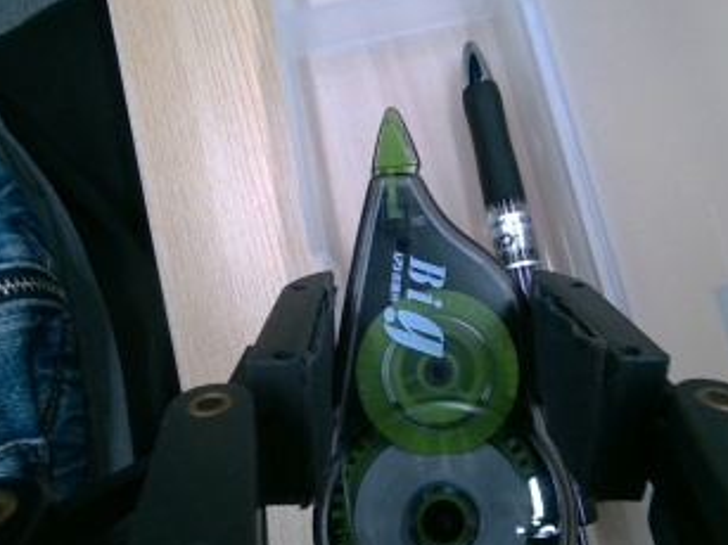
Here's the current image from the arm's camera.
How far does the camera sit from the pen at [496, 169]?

145 mm.

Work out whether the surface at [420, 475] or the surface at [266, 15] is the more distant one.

The surface at [266, 15].

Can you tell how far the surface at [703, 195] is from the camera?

148 mm.

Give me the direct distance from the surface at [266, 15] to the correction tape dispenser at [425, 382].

147 mm.

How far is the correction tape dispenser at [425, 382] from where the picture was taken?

87 mm.

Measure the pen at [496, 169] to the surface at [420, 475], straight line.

92 mm.

